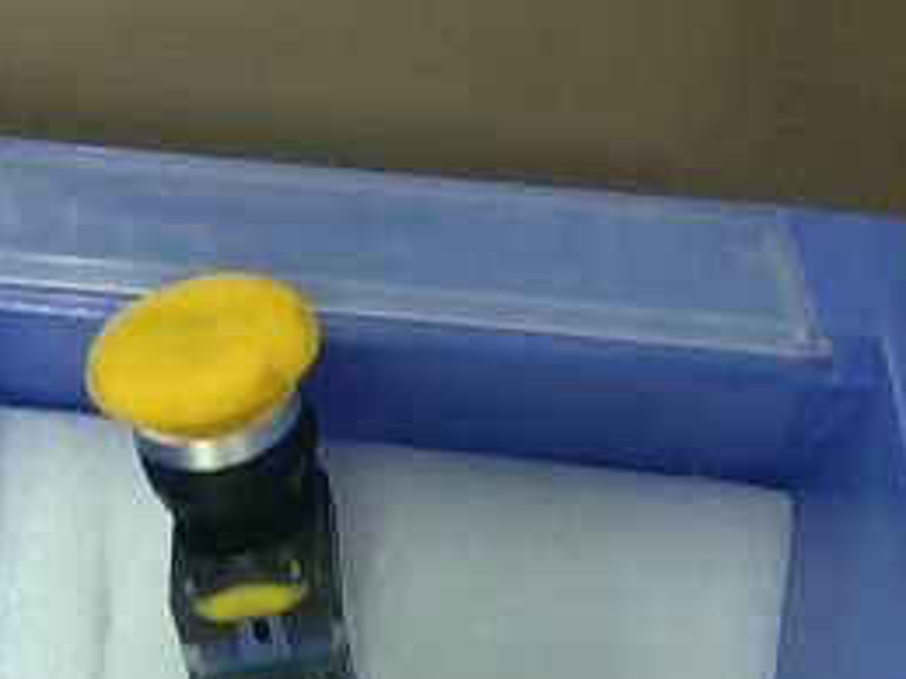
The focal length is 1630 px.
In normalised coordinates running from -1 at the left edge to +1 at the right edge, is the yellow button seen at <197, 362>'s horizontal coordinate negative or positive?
negative
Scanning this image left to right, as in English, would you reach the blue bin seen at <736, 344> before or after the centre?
after
